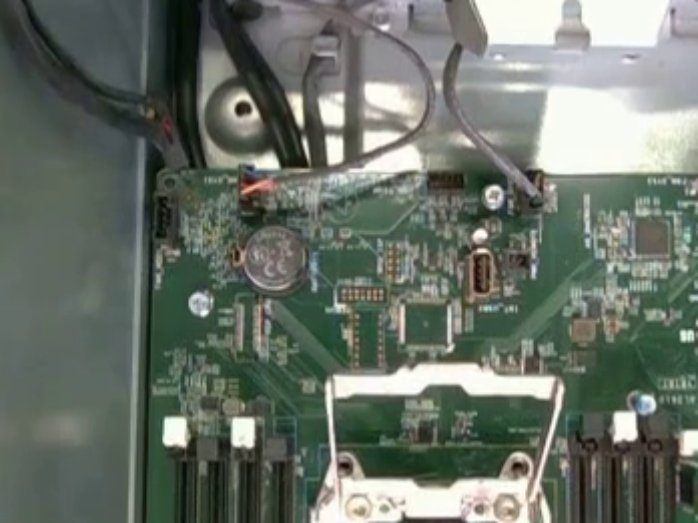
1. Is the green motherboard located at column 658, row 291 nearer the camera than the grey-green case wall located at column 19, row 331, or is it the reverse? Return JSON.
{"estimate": "grey-green case wall"}
